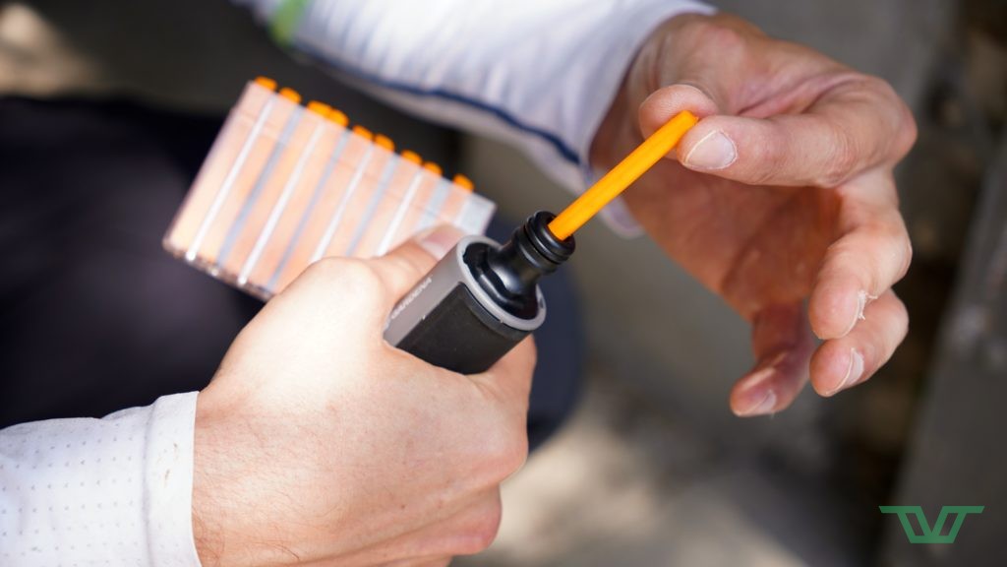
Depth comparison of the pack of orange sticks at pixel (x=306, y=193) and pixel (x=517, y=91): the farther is pixel (x=517, y=91).
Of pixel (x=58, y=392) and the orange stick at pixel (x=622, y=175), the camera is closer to the orange stick at pixel (x=622, y=175).
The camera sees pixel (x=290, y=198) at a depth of 45.3 cm.
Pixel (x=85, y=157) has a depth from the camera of 55.5 cm.
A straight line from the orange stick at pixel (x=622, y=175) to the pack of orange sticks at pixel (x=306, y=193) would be 13.2 cm long.
